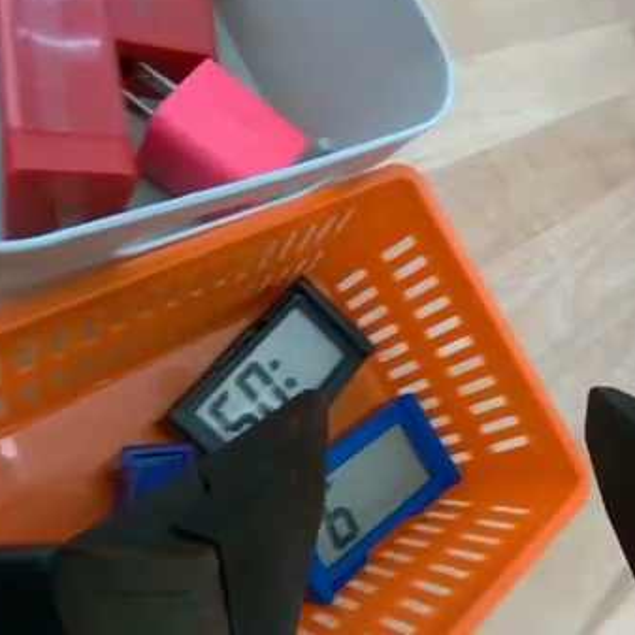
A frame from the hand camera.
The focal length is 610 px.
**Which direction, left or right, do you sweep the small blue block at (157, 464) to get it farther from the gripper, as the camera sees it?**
Left

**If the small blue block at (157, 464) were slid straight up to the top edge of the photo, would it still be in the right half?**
No

